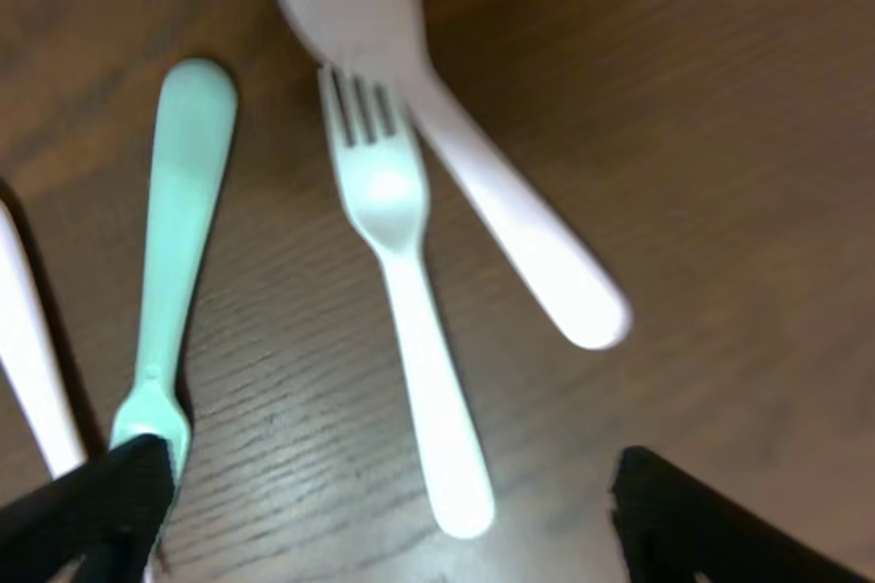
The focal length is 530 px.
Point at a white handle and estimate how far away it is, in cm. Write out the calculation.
Position in the image: (456, 478)
Edges: (410, 401), (460, 388)
Size in the image = sqrt((460 - 410)^2 + (401 - 388)^2) = 52 px
True size ≈ 1.8 cm
Distance from the camera = focal length * true size / size in the image = 530 * 1.8 / 52 = 18.3 cm
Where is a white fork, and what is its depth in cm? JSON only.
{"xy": [381, 175], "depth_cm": 16.5}
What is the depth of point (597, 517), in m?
0.192
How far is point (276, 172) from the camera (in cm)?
16.6
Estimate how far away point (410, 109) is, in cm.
16.2
